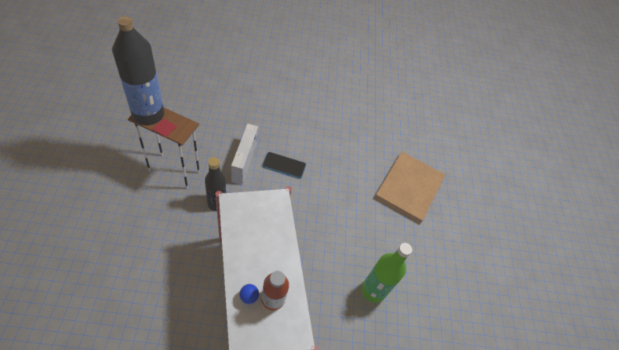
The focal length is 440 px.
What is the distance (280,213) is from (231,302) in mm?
248

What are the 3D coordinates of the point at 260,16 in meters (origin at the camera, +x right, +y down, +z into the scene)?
(-0.215, -0.691, 1.928)

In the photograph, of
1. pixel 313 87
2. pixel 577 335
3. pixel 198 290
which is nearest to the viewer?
pixel 198 290

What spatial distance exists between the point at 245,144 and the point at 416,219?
0.604 m

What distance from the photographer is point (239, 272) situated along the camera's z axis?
100.9 cm

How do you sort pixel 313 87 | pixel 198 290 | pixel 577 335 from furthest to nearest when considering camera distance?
pixel 313 87 → pixel 577 335 → pixel 198 290

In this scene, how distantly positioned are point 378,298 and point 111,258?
2.519 feet

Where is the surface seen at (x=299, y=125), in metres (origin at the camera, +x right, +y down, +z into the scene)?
(-0.038, -0.182, 1.622)

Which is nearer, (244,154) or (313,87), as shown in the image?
(244,154)

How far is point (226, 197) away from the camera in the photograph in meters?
1.110

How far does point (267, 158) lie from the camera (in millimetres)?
1512

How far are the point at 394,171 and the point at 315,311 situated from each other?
554 mm

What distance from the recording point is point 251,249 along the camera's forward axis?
1043 mm

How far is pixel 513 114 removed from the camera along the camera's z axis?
180.2cm

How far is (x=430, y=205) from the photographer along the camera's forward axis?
147.3cm

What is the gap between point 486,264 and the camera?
1413mm

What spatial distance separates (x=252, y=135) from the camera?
1.446 metres

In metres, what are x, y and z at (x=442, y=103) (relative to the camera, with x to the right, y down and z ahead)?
(0.535, -0.288, 1.785)

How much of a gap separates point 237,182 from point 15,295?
677 millimetres

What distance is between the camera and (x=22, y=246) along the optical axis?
1245mm

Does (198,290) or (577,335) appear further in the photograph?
(577,335)

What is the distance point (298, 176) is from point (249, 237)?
467mm
